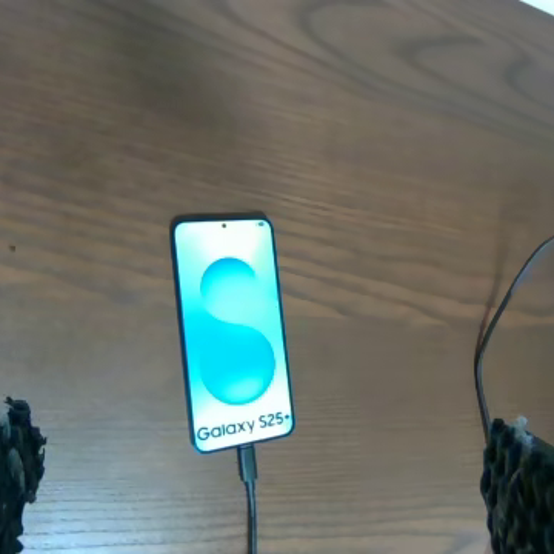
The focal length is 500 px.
Query: fingertips to the phone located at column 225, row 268, forward component along the approach axis only, in inches? Use a full sentence.
Result: Ignoring sideways offset, the phone is ahead of the fingertips along the gripper's pointing direction by 9.6 inches.
Query: How far do the fingertips need to slide left or right to match up with the phone, in inches? Use a full sentence.
Result: The horizontal offset in the image from the tool tip to the phone is 1.1 inches left.
